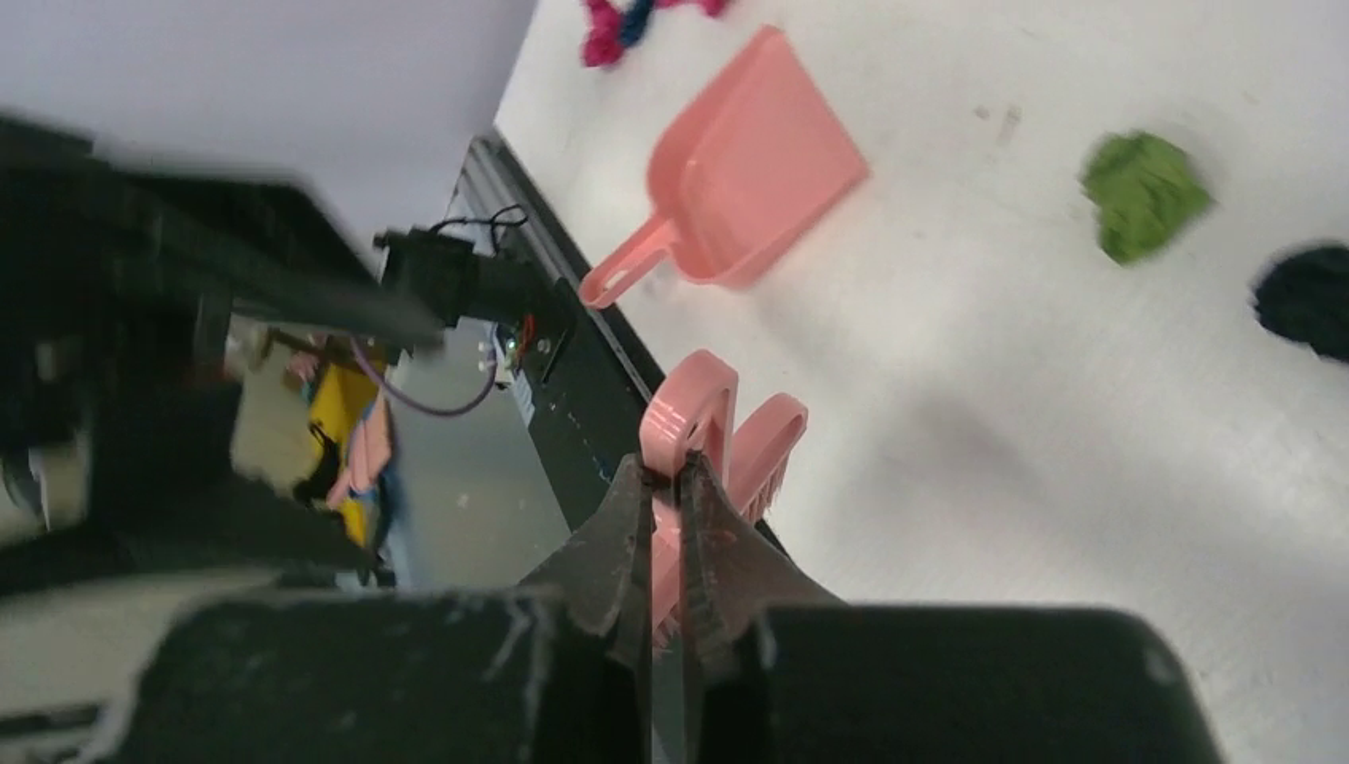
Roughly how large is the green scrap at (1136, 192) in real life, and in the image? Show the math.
True span ≈ 4.2 cm
Endpoints: (1099, 149), (1174, 236)
Span in pixels = √((1174 − 1099)² + (236 − 149)²) = 115 px
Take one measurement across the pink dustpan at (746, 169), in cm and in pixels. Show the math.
True span ≈ 17.3 cm
Endpoints: (627, 289), (821, 94)
Span in pixels = √((821 − 627)² + (289 − 94)²) = 275 px
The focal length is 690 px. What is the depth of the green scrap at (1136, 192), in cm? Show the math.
Depth = focal length × true span / span in pixels = 690 × 4.2 / 115 = 25.2 cm
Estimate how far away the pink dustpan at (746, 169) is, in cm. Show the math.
Depth = focal length × true span / span in pixels = 690 × 17.3 / 275 = 43.4 cm
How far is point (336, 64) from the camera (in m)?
0.738
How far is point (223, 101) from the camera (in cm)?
71.8
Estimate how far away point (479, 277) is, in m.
0.619
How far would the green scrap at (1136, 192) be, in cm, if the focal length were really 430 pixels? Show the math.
Depth = focal length × true span / span in pixels = 430 × 4.2 / 115 = 15.7 cm
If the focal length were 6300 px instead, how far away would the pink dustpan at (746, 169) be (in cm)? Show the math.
Depth = focal length × true span / span in pixels = 6300 × 17.3 / 275 = 396.3 cm
